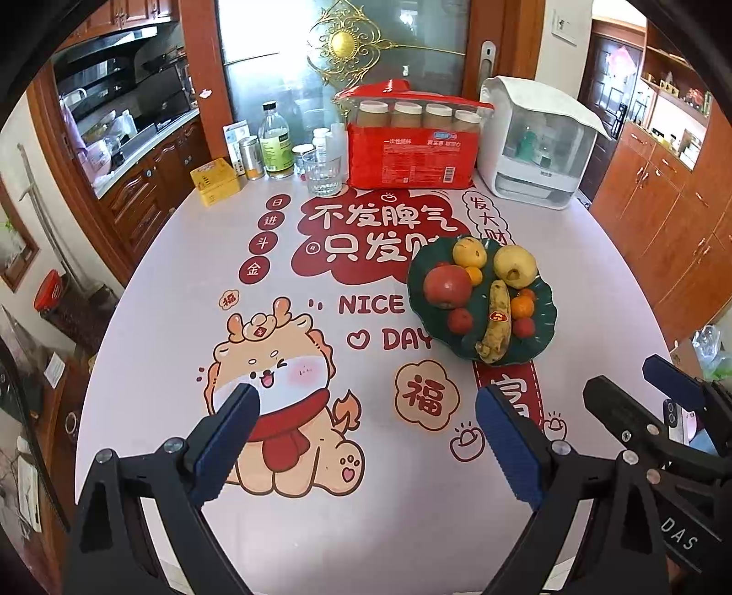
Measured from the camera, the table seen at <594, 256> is 47.9 cm away.
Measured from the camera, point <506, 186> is 55.6 cm away.
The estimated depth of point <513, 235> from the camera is 49.7 cm.
